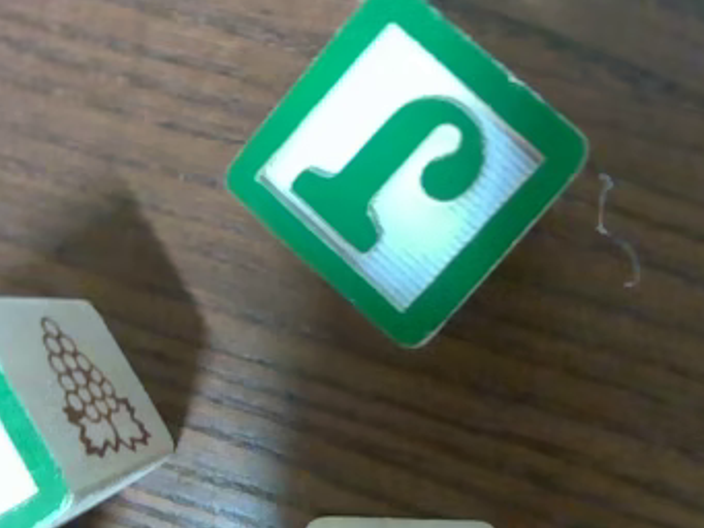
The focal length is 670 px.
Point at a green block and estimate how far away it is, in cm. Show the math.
Location: (409, 159)
Opposite edges: (314, 268), (494, 61)
Size in pixels = √((494 − 314)² + (268 − 61)²) = 274 px
Actual size ≈ 2.9 cm
Distance = focal length × actual size / size in pixels = 670 × 2.9 / 274 = 7.1 cm
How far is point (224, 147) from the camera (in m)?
0.106
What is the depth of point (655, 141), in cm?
9.9
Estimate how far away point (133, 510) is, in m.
0.111
